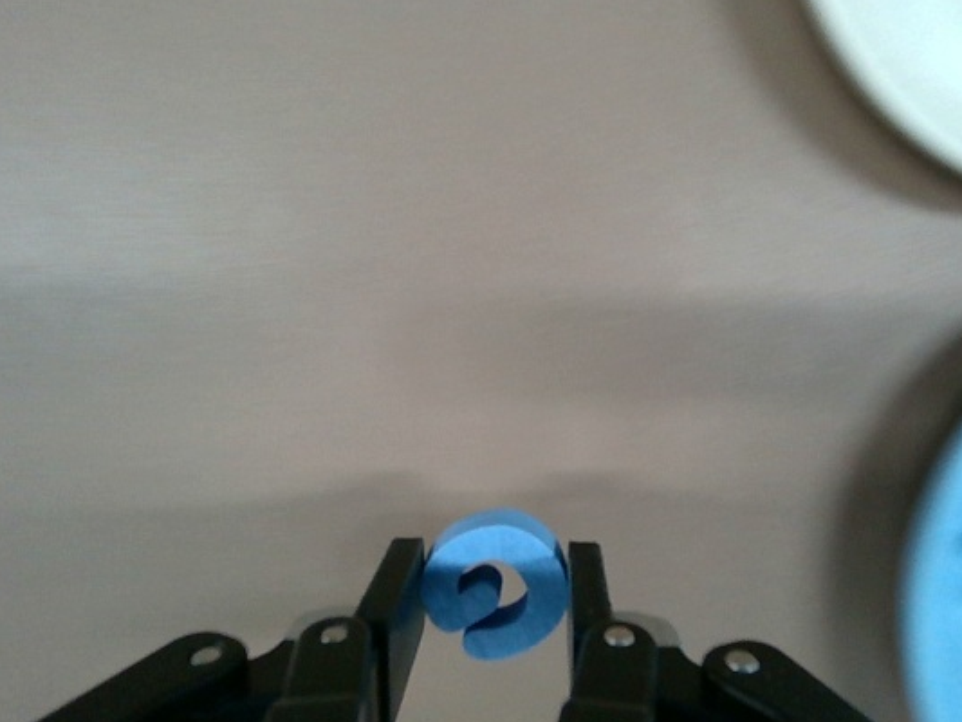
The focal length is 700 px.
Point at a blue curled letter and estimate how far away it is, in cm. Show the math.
Position in the image: (462, 585)
Opposite edges: (445, 530), (547, 632)
Size in pixels = √((547 - 445)² + (632 - 530)²) = 144 px
Actual size ≈ 3.2 cm
Depth = focal length · actual size / size in pixels = 700 · 3.2 / 144 = 15.6 cm
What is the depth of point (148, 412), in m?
0.200
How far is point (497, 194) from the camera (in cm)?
20.6
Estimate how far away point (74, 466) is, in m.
0.199
